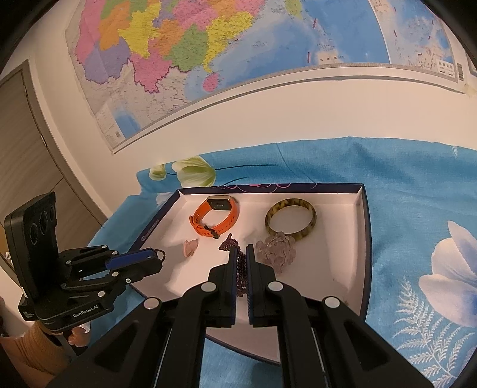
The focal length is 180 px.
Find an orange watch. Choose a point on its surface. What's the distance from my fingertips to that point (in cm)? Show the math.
Where the fingertips would meet: at (241, 256), depth ≈ 12.9 cm
Orange watch: at (214, 202), depth ≈ 26.8 cm
Ahead = object depth - fingertip depth = 26.8 - 12.9 = 13.9 cm
Right of the fingertips ≈ -3.8 cm
Down from the fingertips ≈ -4.2 cm
Straight-line distance = √(ahead² + right² + down²) = √(13.9² + (-3.8)² + (-4.2)²) = 15.0 cm
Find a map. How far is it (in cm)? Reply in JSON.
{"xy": [141, 77], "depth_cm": 27.8}
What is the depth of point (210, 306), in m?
0.07
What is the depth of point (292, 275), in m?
0.16
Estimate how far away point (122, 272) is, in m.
0.14
